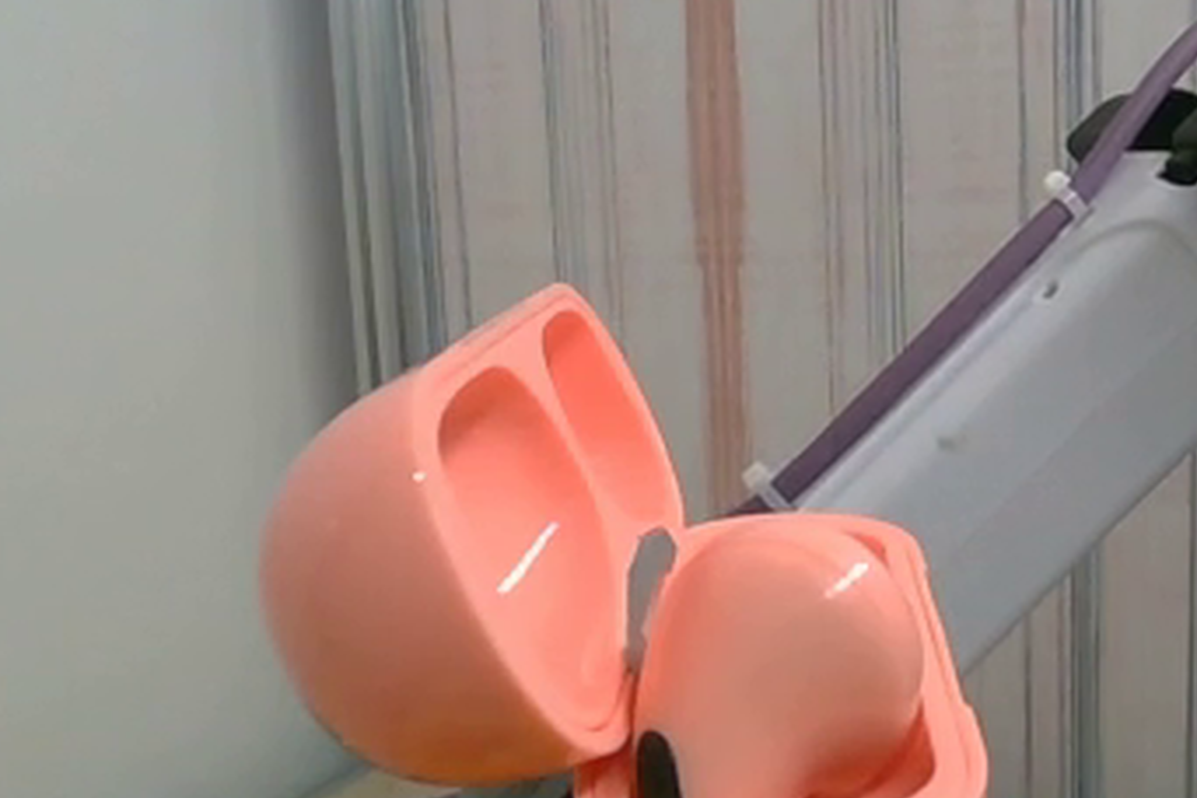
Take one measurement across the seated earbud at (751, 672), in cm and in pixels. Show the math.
Real size: about 1.5 cm
Edge pixels: (642, 672), (922, 672)
Apparent size = 922 - 642 = 280 px
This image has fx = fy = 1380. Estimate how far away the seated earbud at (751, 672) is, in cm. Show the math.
Distance from the camera = focal length * real size / apparent size = 1380 * 1.5 / 280 = 7.4 cm
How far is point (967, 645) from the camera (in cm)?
31.0
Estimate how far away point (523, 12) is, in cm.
90.1
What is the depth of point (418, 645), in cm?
6.4
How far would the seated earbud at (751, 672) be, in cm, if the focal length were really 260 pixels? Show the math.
Distance from the camera = focal length * real size / apparent size = 260 * 1.5 / 280 = 1.4 cm
